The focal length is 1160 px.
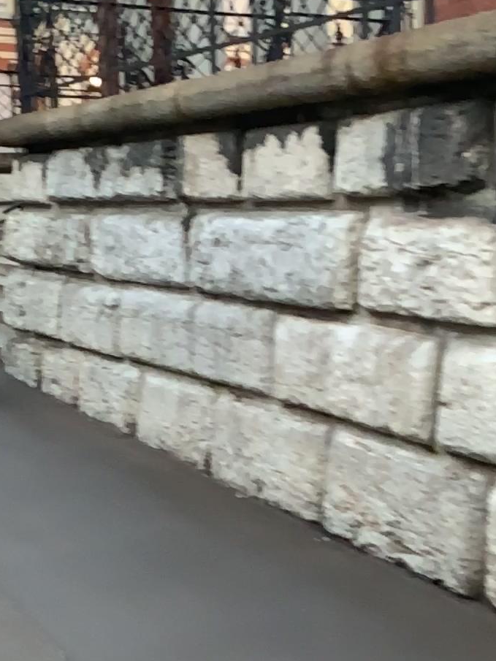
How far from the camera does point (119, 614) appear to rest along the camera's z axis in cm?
387

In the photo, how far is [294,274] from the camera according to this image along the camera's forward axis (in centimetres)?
489

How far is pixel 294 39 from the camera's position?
4904 mm

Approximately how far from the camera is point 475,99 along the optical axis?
12.9 ft

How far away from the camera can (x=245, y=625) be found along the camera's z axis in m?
3.78

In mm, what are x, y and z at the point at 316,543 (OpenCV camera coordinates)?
(277, 852, 4648)

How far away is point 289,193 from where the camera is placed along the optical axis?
4.94 m

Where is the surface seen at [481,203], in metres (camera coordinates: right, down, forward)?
(0.79, -0.43, 3.88)

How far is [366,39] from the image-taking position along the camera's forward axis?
4.42 meters

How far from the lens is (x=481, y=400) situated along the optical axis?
12.6 ft

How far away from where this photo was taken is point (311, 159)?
483 centimetres

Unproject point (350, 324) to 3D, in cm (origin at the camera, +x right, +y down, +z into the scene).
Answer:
(40, -2, 456)
